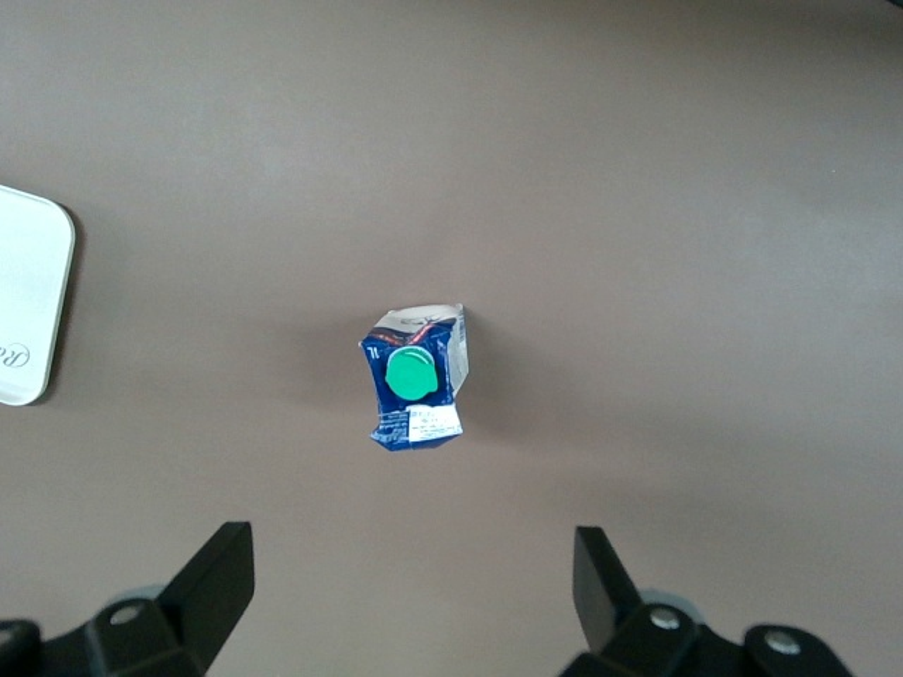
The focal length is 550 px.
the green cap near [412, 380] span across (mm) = 33
